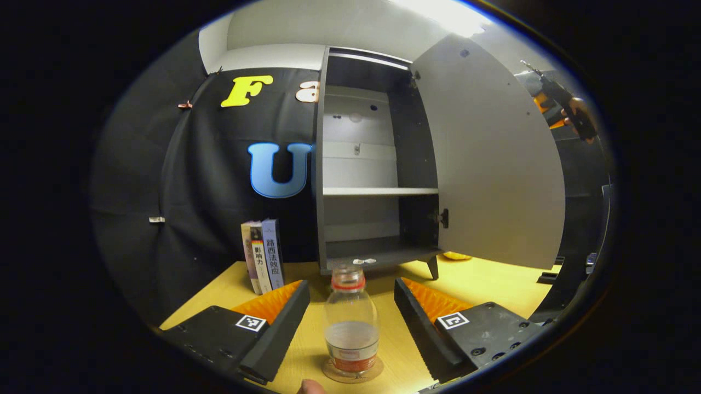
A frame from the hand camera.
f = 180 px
### how far apart the grey cabinet near (378,164) and point (370,135)
I need it in mm.
151

### the depth at the grey cabinet near (378,164)? I need it in mm.
717

### Give me the range from the camera to point (370,135). I need it in mm.
716

### how far point (384,161) from point (293,117)
I need it in mm.
545

### Can you tell how far point (384,161) is from the camera? I need it in mm.
724

